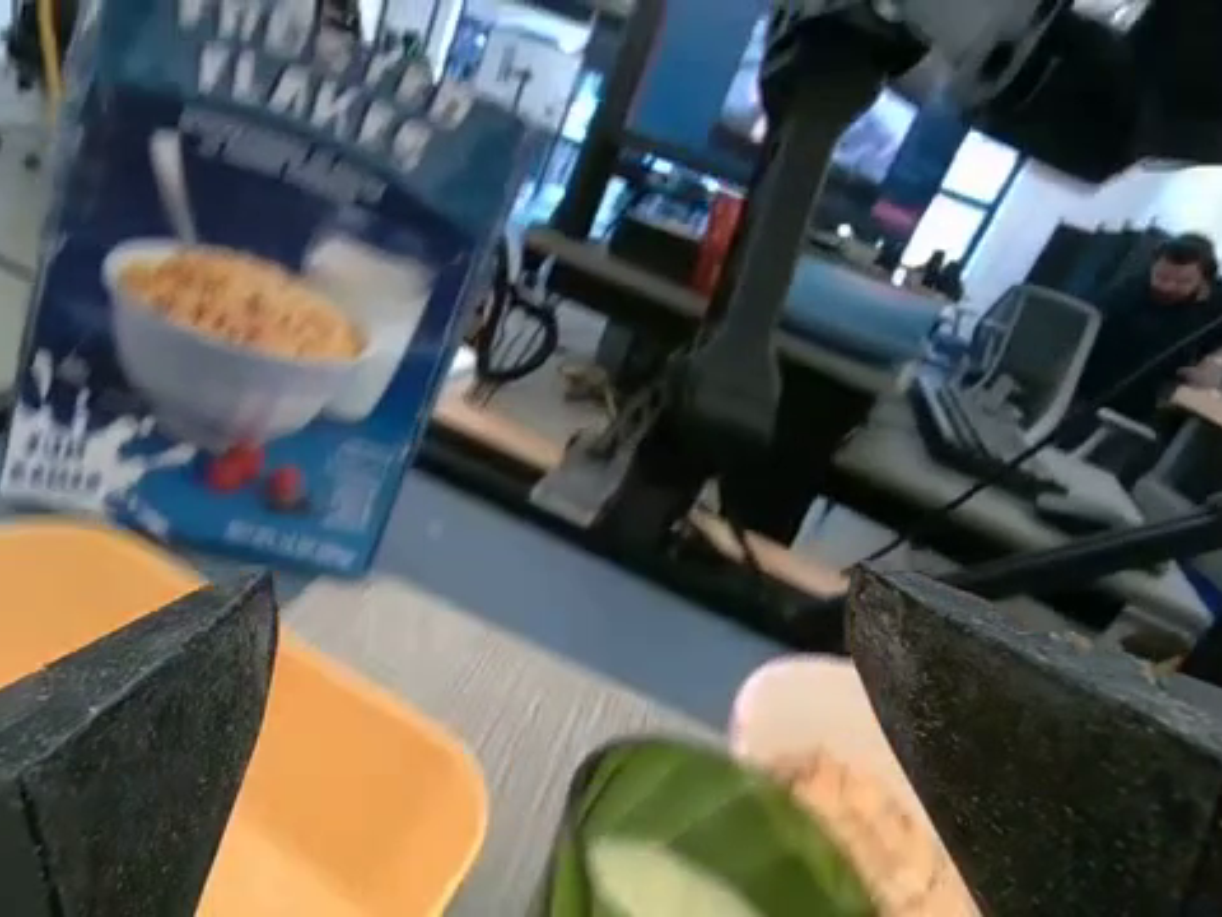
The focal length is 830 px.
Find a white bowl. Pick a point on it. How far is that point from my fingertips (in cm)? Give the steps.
Where the fingertips would meet: at (566, 610), depth ≈ 11.0 cm
White bowl: at (225, 393), depth ≈ 41.6 cm
Forward = object depth - fingertip depth = 41.6 - 11.0 = 30.6 cm
Right of the fingertips ≈ -14.4 cm
Down from the fingertips ≈ -5.6 cm
Straight-line distance = √(forward² + right² + down²) = √(30.6² + (-14.4)² + (-5.6)²) = 34.3 cm
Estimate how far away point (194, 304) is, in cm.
40.2
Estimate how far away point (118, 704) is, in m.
0.069
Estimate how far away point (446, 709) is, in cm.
40.1
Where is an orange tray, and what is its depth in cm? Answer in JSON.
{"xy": [362, 806], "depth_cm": 28.1}
